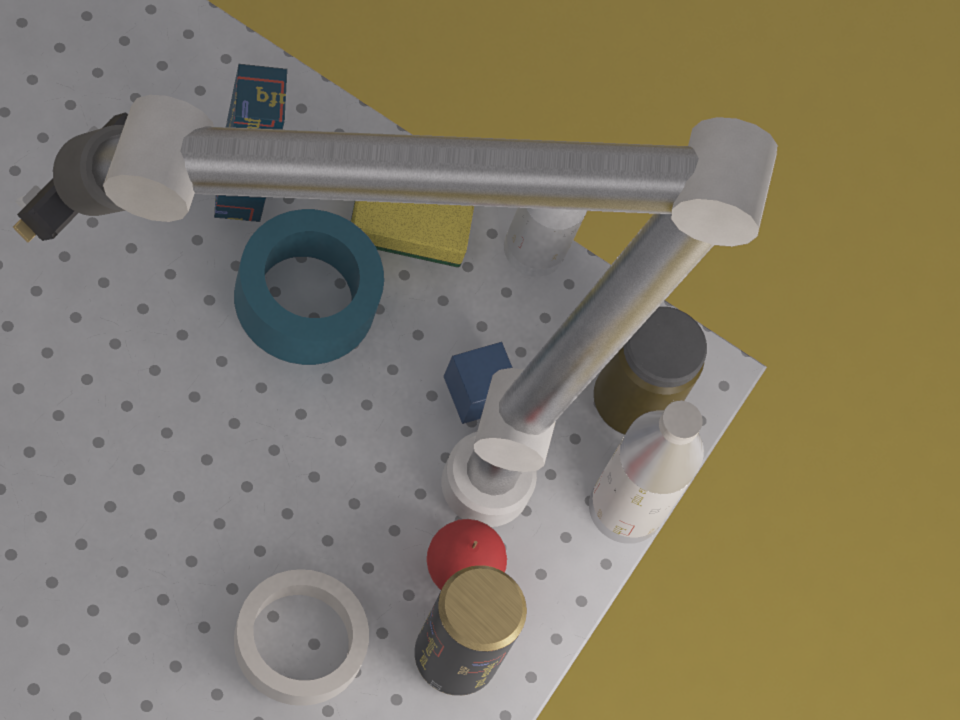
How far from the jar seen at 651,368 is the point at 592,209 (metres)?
0.46 meters

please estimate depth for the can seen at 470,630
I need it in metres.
2.07 meters

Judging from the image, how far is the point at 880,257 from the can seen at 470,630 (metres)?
1.22 meters

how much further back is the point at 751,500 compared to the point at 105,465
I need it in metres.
0.82 meters

